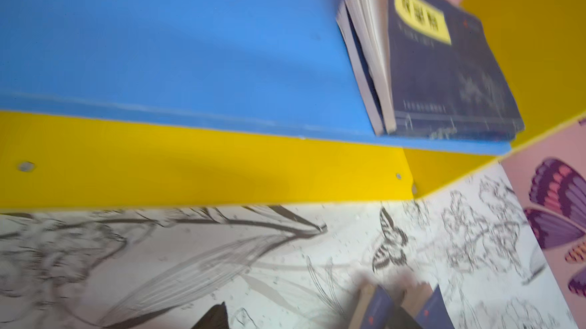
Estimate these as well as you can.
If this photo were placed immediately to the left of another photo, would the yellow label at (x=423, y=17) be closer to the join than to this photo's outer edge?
yes

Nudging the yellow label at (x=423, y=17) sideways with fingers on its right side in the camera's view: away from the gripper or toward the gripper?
toward the gripper

